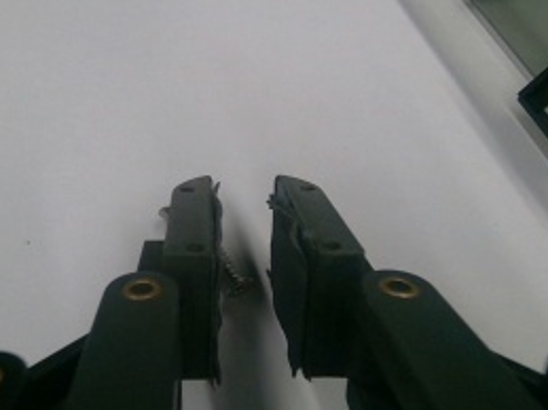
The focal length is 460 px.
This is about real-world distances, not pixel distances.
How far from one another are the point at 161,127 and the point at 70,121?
1.08 inches

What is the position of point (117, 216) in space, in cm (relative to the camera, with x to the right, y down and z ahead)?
(-4.1, 0.3, 11.7)

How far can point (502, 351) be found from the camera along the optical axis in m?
0.114

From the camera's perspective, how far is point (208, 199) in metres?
0.087

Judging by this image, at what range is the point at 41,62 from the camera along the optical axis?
138mm

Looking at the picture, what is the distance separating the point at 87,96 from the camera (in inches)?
5.26

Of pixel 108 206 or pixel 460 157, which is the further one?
pixel 460 157

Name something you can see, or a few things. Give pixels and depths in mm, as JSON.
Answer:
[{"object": "small screw", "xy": [233, 273], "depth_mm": 113}]

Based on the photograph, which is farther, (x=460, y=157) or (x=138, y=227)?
(x=460, y=157)

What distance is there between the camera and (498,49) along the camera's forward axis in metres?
0.161

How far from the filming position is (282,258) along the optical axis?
8.7cm

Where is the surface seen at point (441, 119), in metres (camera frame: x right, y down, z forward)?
(0.049, -0.026, 0.144)

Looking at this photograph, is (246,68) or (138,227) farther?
(246,68)

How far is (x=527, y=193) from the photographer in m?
0.135

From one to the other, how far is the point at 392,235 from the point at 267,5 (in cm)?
9.2

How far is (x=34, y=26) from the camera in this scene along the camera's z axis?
0.145m

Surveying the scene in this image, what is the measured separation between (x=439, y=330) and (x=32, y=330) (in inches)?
3.41

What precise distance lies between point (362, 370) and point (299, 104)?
3.58 inches
